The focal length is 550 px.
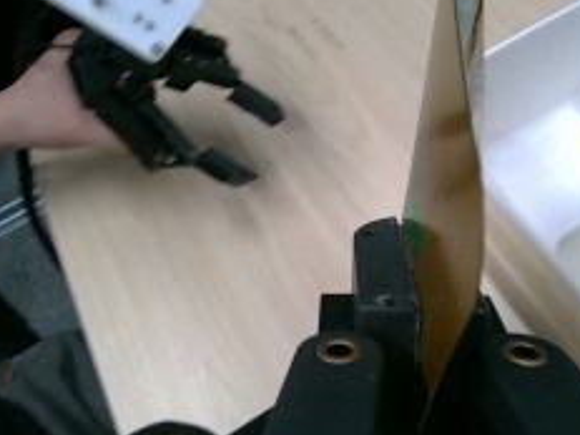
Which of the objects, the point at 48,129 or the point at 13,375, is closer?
the point at 48,129

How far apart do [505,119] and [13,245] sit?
1.243 m

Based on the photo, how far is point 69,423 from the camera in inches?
17.57

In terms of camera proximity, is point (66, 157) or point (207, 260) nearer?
point (207, 260)

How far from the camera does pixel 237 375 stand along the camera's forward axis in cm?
35.9

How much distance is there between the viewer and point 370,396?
0.202 feet

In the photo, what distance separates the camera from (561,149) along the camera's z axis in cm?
37.8

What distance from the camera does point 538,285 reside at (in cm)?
33.6

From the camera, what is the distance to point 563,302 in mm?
326

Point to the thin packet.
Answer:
(453, 147)

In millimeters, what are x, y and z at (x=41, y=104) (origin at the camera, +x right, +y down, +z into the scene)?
(-160, -73, 370)

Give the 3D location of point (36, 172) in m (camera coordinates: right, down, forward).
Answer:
(-0.219, -0.039, 0.498)

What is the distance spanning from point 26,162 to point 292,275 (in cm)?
26.7

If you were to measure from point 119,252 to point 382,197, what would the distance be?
0.206 meters

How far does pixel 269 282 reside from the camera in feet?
1.270

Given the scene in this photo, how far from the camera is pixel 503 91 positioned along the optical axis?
13.76 inches

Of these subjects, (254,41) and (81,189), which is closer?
(81,189)

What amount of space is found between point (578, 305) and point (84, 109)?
0.325 m
